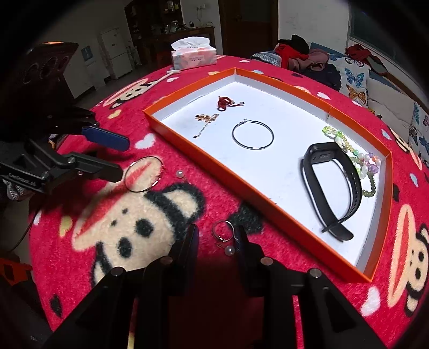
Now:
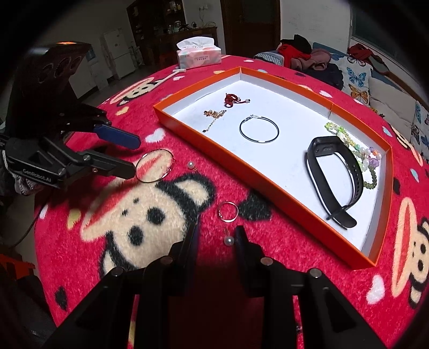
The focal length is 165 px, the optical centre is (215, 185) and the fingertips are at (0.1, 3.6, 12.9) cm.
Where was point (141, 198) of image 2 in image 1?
[130, 209]
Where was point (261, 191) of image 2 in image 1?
[253, 203]
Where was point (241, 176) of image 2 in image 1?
[232, 187]
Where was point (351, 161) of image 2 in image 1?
[350, 168]
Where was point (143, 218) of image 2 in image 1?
[131, 230]
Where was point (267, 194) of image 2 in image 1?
[258, 207]
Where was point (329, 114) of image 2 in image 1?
[326, 117]
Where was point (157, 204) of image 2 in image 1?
[146, 215]
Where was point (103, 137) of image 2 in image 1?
[91, 139]
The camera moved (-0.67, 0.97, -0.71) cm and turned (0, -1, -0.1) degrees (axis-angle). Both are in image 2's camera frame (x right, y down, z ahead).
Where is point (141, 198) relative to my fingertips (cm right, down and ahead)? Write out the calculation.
Match in image 1: (130, 209)
Lens distortion: significant, but it mostly cancels in the depth
Without the rotation = (130, 209) rotated by (0, 1, 0.1) degrees = (134, 209)
Disparity in y = 209 - 198 = 11 px
Pixels from centre = 209 - 185 = 24 px
Depth = (focal length * move down - pixels from centre * move ahead) / disparity = (165 * 0.97 - 24 * (-0.71)) / 11 = (160.05 - (-17.04)) / 11 = 177.09 / 11 = 16.1 cm
Right of the camera ~ -7.7 cm
Down from the camera ~ 1.4 cm
From the fingertips = (right, down, depth) - fingertips = (-7.7, 1.4, 16.1) - (0.1, 3.6, 12.9) = (-7.8, -2.2, 3.2) cm
Between the fingers? no
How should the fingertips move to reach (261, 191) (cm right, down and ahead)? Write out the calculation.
Match in image 1: (253, 203)
Lens distortion: small
Without the rotation = (253, 203) rotated by (0, 1, 0.1) degrees = (256, 203)
Disparity in y = 203 - 191 = 12 px
Pixels from centre = 203 - 185 = 18 px
Depth = (focal length * move down - pixels from centre * move ahead) / disparity = (165 * 0.97 - 18 * (-0.71)) / 12 = (160.05 - (-12.78)) / 12 = 172.83 / 12 = 14.4 cm
Right of the camera ~ 4.2 cm
Down from the camera ~ 0.5 cm
From the fingertips = (right, down, depth) - fingertips = (4.2, 0.5, 14.4) - (0.1, 3.6, 12.9) = (4.1, -3.1, 1.5) cm
Between the fingers? no
